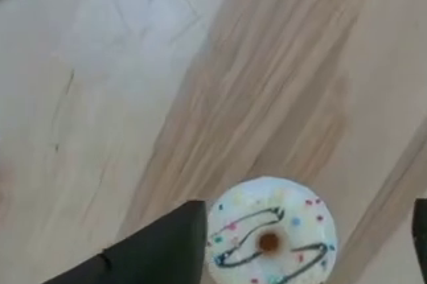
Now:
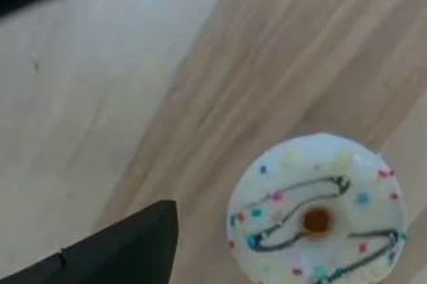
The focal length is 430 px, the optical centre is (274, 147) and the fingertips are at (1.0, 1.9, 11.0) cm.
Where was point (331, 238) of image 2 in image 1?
[280, 253]
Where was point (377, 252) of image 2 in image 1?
[312, 261]
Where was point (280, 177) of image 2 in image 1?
[233, 212]
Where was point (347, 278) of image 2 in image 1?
[292, 282]
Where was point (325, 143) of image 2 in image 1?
[265, 183]
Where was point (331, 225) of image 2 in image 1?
[279, 244]
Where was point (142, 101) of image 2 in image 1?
[132, 164]
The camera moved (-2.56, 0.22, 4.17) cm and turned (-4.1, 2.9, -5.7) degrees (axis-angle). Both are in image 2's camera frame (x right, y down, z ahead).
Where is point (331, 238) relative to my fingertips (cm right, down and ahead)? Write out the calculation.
Match in image 1: (280, 253)
Lens distortion: small
With the camera's turn undone = (280, 253) rotated by (4.1, -2.9, 5.7) degrees = (249, 220)
Shift in x = 249 - 331 = -82 px
Pixels from centre = 249 - 274 = -25 px
Depth = (focal length × move right - pixels from centre × move ahead) / shift = (430 × (-2.56) - (-25) × 4.17) / (-82) = (-1100.8 - (-104.25)) / (-82) = -996.55 / (-82) = 12.2 cm
Right of the camera = (x - centre x) × depth / focal length = (331 - 274) × 12.2 / 430 = 1.6 cm
Down from the camera = (y - centre y) × depth / focal length = (238 - 147) × 12.2 / 430 = 2.6 cm
Offset = (right, down, depth) - fingertips = (1.6, 2.6, 12.2) - (1.0, 1.9, 11.0) = (0.6, 0.7, 1.2) cm
Is that point where the fingertips would close? maybe
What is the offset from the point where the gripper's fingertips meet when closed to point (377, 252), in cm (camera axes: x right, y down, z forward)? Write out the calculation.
Match in image 1: (312, 261)
Lens distortion: small
With the camera's turn undone = (312, 261) rotated by (4.1, -2.9, 5.7) degrees = (280, 230)
Shift in x = 280 - 377 = -97 px
Pixels from centre = 280 - 274 = 6 px
Depth = (focal length × move right - pixels from centre × move ahead) / shift = (430 × (-2.56) - 6 × 4.17) / (-97) = (-1100.8 - 25.02) / (-97) = -1125.82 / (-97) = 11.6 cm
Right of the camera = (x - centre x) × depth / focal length = (377 - 274) × 11.6 / 430 = 2.8 cm
Down from the camera = (y - centre y) × depth / focal length = (252 - 147) × 11.6 / 430 = 2.8 cm
Offset = (right, down, depth) - fingertips = (2.8, 2.8, 11.6) - (1.0, 1.9, 11.0) = (1.8, 0.9, 0.6) cm
Is that point where the fingertips would close? maybe
